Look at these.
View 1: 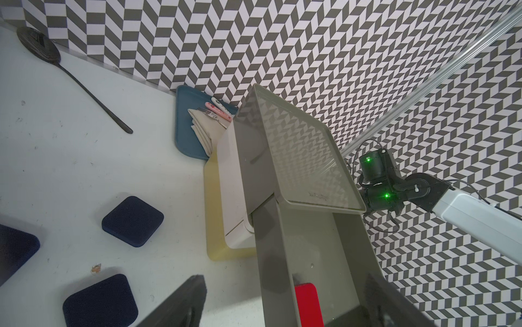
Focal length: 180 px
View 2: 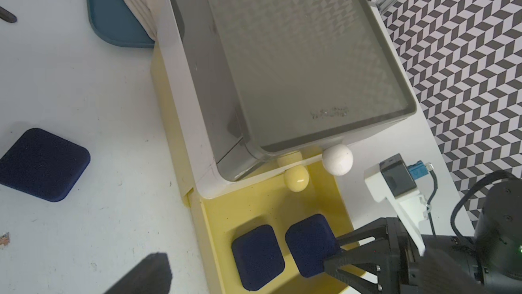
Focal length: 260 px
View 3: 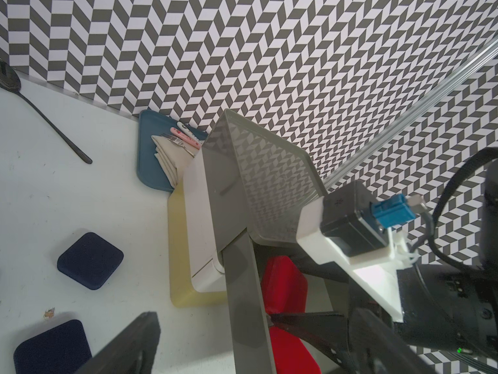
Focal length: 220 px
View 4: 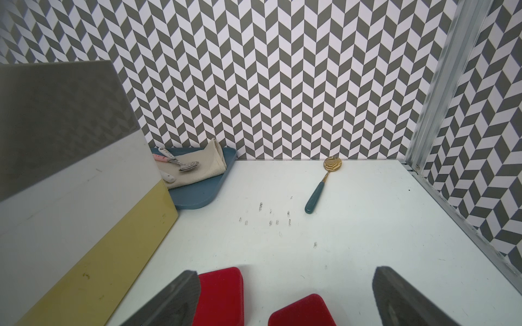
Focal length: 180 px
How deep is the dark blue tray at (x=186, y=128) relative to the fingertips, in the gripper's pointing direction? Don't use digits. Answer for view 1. three hundred fifty-seven millimetres
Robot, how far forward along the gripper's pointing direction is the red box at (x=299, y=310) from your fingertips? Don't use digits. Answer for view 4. thirty-nine millimetres
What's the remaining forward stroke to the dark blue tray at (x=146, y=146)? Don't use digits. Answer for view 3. three hundred eighty-eight millimetres
